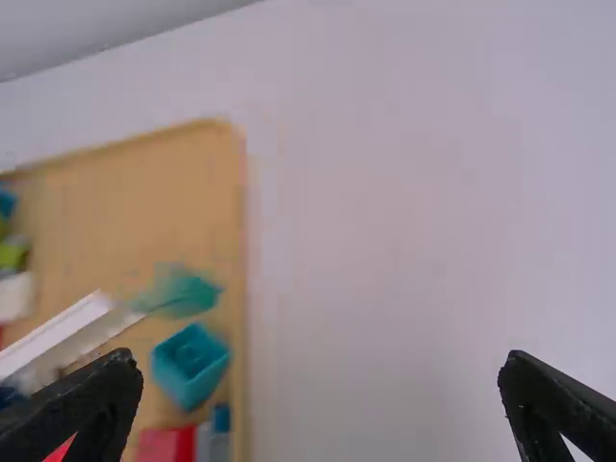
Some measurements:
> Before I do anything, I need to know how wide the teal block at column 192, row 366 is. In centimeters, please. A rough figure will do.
4
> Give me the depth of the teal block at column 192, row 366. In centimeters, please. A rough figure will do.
20
